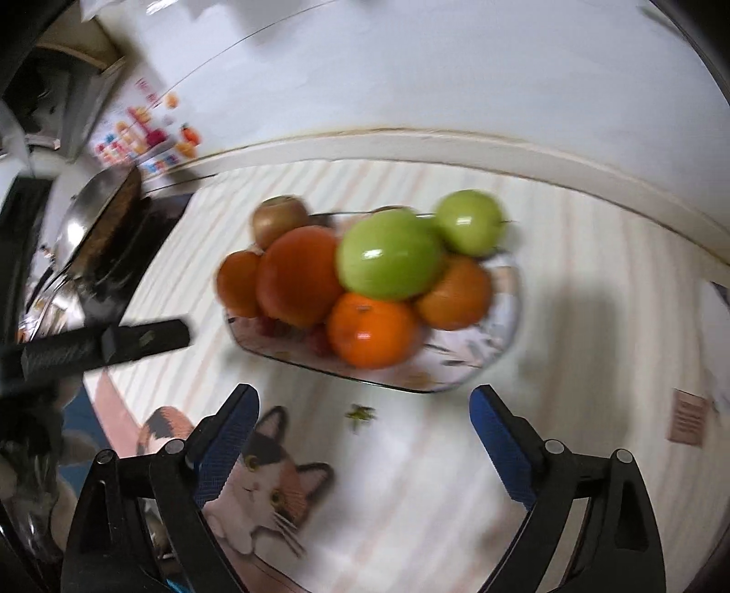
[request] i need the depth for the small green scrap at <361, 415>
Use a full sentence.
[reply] From the lens, the small green scrap at <361, 415> is about 21.1 centimetres away.
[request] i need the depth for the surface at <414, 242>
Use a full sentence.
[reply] From the lens, the surface at <414, 242> is about 15.1 centimetres away.
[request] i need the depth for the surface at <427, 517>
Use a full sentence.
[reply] From the lens, the surface at <427, 517> is about 16.2 centimetres away.
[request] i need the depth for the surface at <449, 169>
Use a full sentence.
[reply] From the lens, the surface at <449, 169> is about 30.2 centimetres away.
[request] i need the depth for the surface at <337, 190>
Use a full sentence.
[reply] From the lens, the surface at <337, 190> is about 33.9 centimetres away.
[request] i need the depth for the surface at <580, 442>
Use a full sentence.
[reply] From the lens, the surface at <580, 442> is about 14.9 centimetres away.
